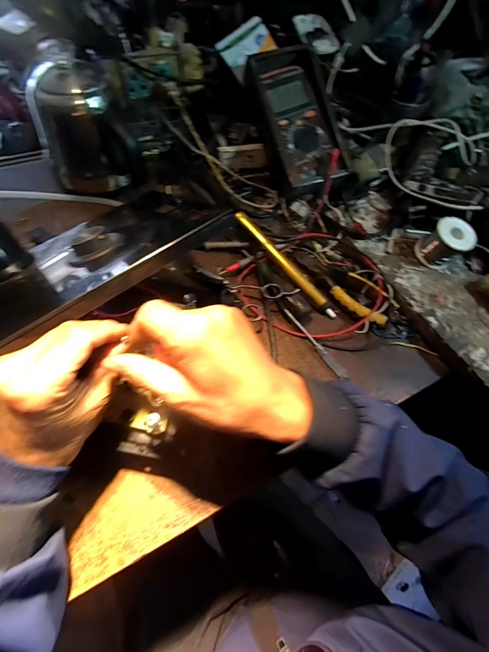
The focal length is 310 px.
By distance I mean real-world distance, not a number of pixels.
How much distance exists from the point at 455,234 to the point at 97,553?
21.45 inches

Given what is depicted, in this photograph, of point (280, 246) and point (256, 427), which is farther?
point (280, 246)

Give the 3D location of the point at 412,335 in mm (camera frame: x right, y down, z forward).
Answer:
(229, 13, 423)

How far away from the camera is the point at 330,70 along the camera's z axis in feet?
1.65

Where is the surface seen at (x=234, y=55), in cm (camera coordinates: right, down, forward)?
(-1.7, -43.3, 49.6)

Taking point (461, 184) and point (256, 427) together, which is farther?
point (461, 184)

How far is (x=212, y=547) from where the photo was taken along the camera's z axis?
0.64m

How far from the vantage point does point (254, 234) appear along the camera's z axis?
431 millimetres

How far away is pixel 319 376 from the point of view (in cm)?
38.2

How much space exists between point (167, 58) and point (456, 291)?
527 mm

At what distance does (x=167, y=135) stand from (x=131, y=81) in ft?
0.37

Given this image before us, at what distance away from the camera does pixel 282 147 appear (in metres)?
0.47

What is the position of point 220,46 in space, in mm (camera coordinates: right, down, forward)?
(-39, -446, 494)

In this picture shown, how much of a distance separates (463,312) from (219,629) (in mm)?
576

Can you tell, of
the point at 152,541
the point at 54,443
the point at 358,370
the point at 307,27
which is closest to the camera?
the point at 54,443

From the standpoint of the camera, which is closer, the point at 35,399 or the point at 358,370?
the point at 35,399

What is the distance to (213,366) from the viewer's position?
7.98 inches

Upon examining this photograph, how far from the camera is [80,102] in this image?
1.339ft

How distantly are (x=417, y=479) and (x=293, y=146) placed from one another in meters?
0.47

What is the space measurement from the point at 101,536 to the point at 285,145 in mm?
541

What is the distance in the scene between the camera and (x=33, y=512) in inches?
8.45

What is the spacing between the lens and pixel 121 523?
28.9 cm

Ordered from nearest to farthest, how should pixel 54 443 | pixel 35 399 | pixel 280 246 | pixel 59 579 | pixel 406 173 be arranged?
pixel 35 399 → pixel 54 443 → pixel 59 579 → pixel 280 246 → pixel 406 173
